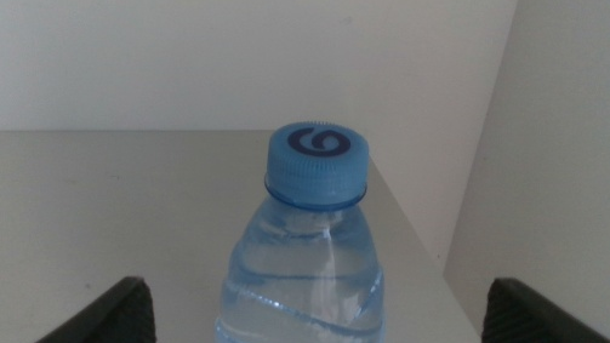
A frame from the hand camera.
how far away is the point at x=108, y=73 from the camera in this shot about 50.6 centimetres
Which is further off, the point at x=165, y=336 or the point at x=451, y=19? the point at x=451, y=19
So how far away from us is the point at x=588, y=96 in this picture? about 43.5 centimetres
Which of the point at x=427, y=196 and the point at x=382, y=303 is the camera farther from? the point at x=427, y=196
I want to know how far the point at x=200, y=55 is from the camera. about 50.8 centimetres
Give an estimate of the distance between the point at x=427, y=196 and the point at x=382, y=303. about 29.6 centimetres
